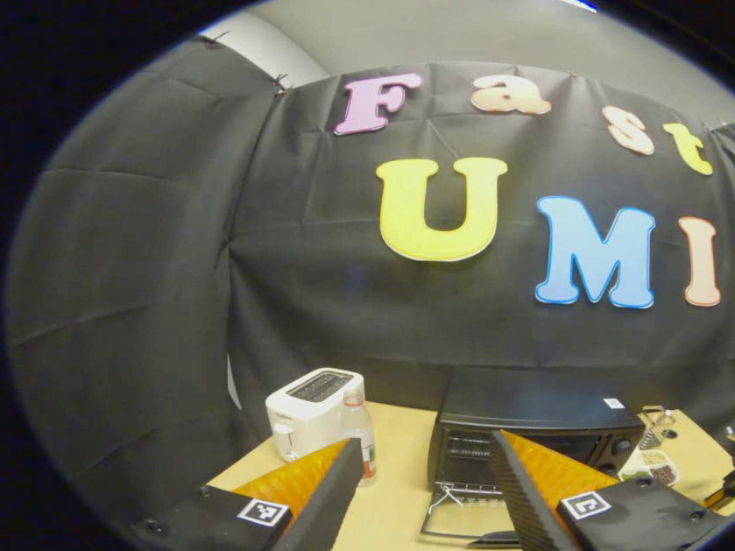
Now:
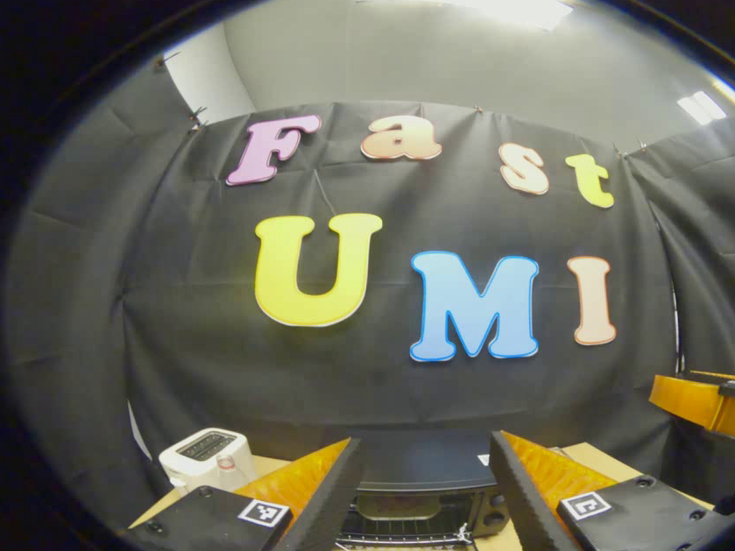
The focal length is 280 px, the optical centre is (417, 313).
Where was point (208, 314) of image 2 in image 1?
[328, 253]
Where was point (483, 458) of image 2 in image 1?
[609, 401]
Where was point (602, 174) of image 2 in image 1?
[697, 144]
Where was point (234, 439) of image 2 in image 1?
[350, 378]
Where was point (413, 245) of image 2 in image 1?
[536, 191]
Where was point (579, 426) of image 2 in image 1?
[675, 391]
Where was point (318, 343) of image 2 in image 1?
[443, 281]
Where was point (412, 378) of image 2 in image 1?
[535, 320]
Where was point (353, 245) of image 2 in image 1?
[480, 186]
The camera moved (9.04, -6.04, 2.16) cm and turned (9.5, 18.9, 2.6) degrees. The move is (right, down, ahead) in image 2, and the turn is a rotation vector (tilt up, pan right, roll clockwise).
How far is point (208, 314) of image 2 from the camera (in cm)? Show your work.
Same point in image 1: (328, 253)
Lens distortion: too large to triangulate
Estimated depth ~ 62.2 cm
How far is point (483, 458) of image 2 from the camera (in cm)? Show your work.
Same point in image 1: (609, 401)
Lens distortion: too large to triangulate
Estimated depth ~ 43.2 cm
